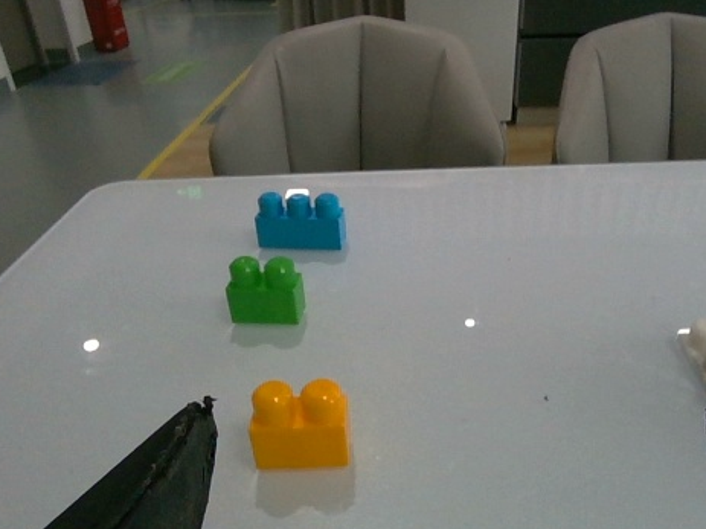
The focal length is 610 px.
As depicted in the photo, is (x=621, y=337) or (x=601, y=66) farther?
(x=601, y=66)

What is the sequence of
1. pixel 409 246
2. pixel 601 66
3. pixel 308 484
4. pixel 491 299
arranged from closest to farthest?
1. pixel 308 484
2. pixel 491 299
3. pixel 409 246
4. pixel 601 66

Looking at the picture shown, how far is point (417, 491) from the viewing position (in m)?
0.395

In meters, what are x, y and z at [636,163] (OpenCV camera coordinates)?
(0.427, -0.152, 0.890)

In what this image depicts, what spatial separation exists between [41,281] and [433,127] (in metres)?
0.600

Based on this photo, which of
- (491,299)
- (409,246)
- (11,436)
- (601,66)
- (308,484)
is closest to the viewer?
(308,484)

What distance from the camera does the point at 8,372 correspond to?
54.3 centimetres

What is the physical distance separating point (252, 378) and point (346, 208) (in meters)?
0.346

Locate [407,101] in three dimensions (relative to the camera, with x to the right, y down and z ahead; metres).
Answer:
(0.089, -0.262, 0.975)

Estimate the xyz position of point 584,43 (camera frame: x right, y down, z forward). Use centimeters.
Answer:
(36.7, -35.0, 93.8)

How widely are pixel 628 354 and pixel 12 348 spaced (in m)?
0.548

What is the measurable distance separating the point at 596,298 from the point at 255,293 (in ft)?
1.061

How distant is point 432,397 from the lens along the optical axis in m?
0.471

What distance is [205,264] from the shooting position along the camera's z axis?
2.237 ft

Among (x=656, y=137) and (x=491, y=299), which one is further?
(x=656, y=137)

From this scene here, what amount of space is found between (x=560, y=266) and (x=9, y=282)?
1.947ft

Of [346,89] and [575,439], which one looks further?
[346,89]

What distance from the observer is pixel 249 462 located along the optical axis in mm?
427

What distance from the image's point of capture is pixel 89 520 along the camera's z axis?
0.242 ft

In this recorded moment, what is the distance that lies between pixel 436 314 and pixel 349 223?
0.733 ft

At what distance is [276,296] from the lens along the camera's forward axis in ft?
1.794

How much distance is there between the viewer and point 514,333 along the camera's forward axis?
0.536 m

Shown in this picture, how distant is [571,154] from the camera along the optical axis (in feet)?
2.974
